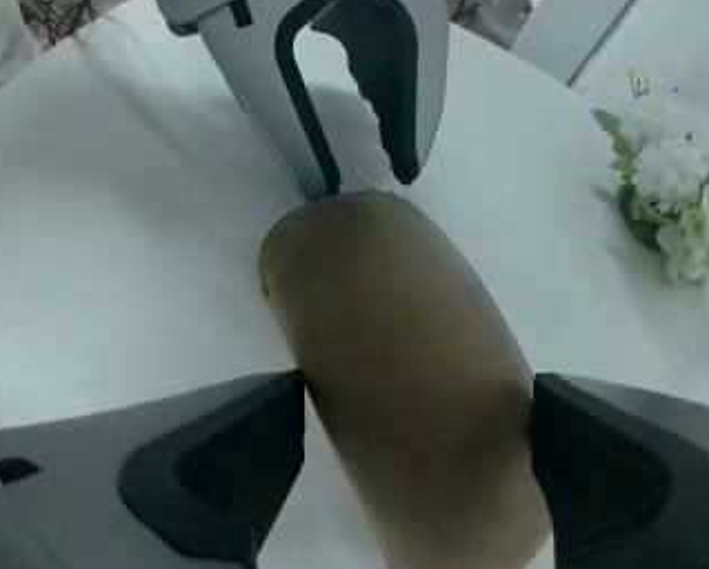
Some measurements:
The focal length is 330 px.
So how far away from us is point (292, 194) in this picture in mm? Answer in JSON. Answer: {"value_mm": 175}
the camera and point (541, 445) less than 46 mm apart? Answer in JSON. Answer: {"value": false}
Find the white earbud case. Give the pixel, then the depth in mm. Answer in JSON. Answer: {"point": null, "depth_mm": null}
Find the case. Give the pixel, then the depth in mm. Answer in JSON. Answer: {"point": [396, 370], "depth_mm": 74}
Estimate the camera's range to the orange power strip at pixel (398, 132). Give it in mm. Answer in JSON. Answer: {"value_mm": null}
